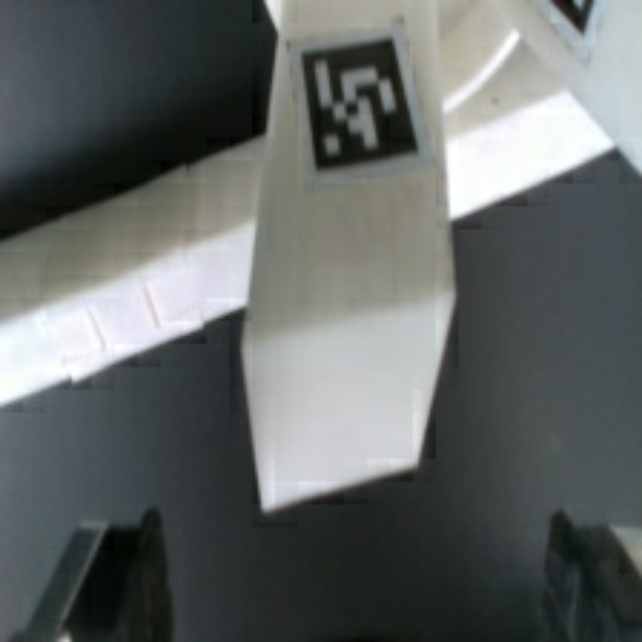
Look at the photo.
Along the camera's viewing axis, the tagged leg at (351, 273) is 0.075 m out.
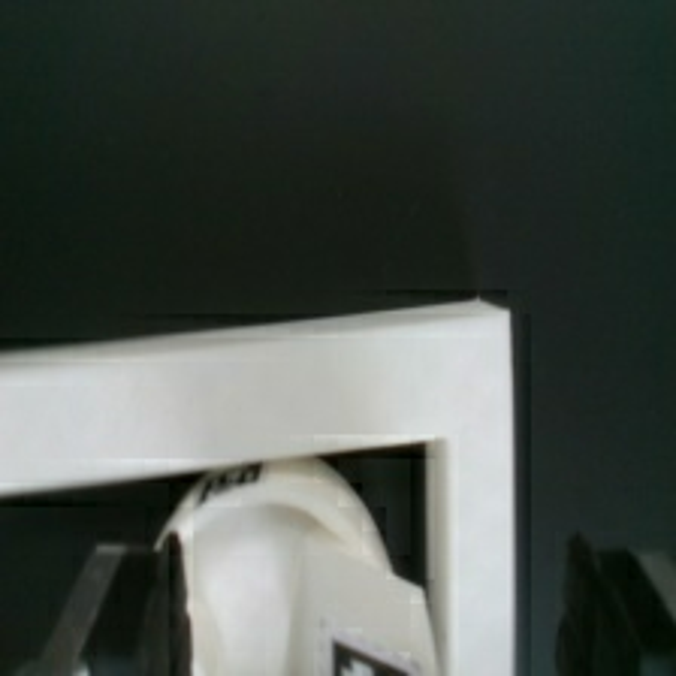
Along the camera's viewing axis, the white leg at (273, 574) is 0.163 m out.
